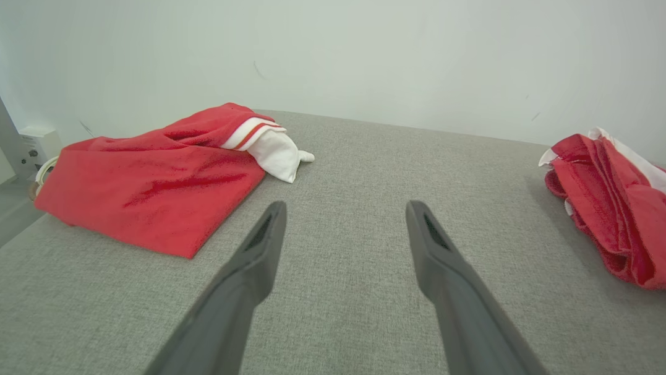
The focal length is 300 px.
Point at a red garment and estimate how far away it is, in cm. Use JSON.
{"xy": [157, 177], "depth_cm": 22.0}
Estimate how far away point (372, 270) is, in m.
0.208
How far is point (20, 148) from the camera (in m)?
0.650
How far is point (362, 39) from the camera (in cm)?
54.8
